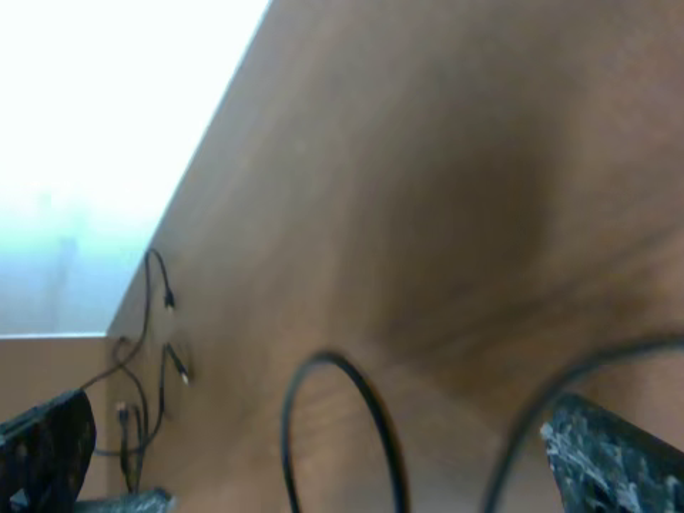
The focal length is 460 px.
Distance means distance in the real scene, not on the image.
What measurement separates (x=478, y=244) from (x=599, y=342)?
0.243 feet

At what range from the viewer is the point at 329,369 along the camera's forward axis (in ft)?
1.10

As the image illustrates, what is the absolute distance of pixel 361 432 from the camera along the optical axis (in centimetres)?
30.3

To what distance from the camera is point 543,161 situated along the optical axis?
0.22m

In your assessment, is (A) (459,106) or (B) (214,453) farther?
(B) (214,453)

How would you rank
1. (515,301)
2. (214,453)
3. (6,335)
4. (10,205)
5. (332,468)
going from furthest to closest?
(6,335) > (10,205) > (214,453) > (332,468) > (515,301)

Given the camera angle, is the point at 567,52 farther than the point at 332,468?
No

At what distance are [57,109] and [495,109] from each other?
0.51 meters

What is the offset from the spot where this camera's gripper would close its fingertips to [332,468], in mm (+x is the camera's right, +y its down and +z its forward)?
(-2, 114, 230)

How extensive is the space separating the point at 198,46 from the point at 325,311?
348 millimetres

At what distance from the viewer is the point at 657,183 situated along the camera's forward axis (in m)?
0.18

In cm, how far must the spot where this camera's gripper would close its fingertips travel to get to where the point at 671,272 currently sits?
14.9

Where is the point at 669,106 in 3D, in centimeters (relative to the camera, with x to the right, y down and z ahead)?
(12.2, -5.6, 17.7)

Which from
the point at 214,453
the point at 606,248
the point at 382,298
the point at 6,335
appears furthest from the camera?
the point at 6,335

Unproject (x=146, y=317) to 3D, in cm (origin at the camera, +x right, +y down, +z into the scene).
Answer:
(-33.9, 10.5, 78.5)

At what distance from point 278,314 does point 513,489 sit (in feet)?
0.79

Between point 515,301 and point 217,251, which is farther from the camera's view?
point 217,251

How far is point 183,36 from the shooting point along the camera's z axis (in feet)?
1.60

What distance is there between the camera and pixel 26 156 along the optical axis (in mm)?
576

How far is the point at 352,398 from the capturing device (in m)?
0.31

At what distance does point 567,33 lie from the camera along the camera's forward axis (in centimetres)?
21.1

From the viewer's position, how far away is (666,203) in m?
0.17

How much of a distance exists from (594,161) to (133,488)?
33.31 inches

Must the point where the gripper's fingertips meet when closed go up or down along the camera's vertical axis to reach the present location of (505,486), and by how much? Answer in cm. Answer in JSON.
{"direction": "down", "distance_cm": 7.3}

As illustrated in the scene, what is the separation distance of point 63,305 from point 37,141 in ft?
1.58

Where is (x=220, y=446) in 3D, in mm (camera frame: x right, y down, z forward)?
(-130, 202, 486)

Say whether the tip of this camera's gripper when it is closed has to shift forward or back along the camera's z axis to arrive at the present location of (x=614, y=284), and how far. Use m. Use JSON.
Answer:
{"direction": "forward", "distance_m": 0.093}
